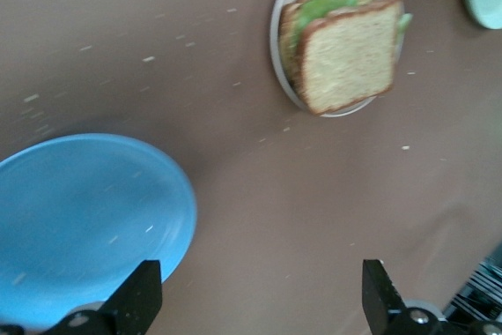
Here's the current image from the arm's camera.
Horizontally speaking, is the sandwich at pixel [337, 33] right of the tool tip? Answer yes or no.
yes
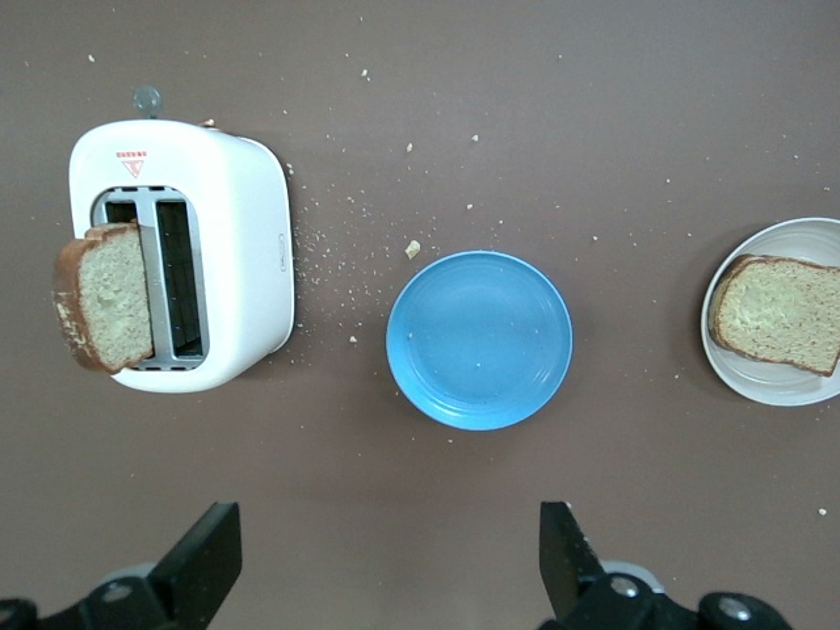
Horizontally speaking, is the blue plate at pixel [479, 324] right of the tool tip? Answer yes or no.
yes
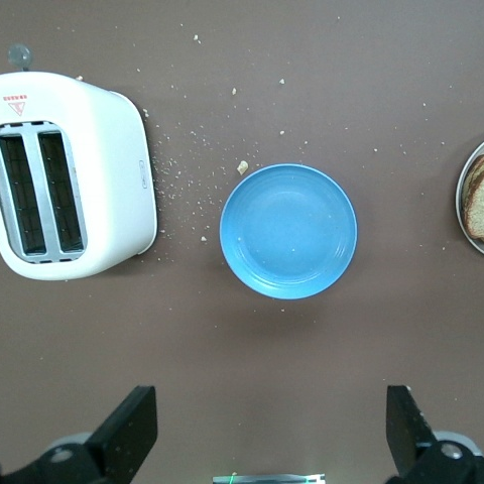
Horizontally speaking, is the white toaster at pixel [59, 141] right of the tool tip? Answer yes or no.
no
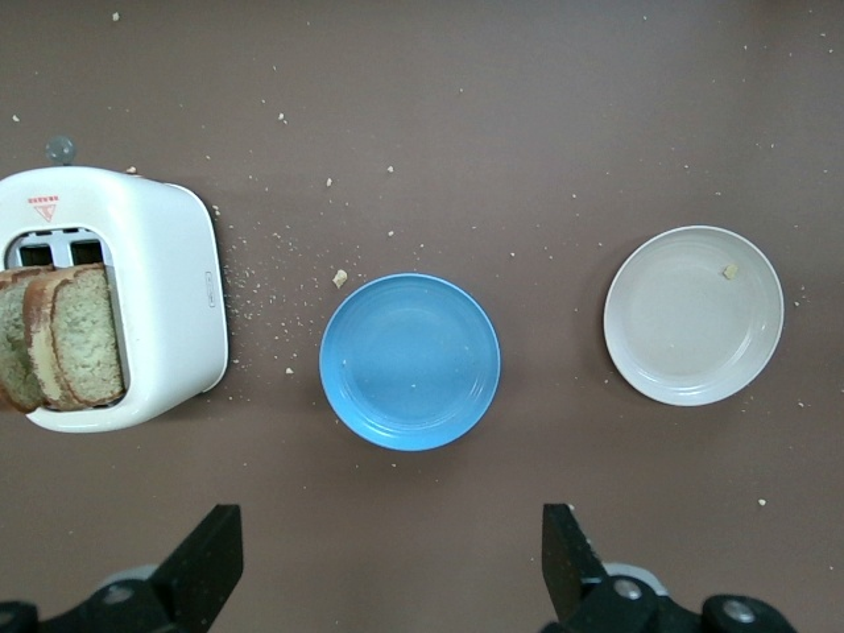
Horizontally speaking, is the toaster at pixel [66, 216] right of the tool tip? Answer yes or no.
no
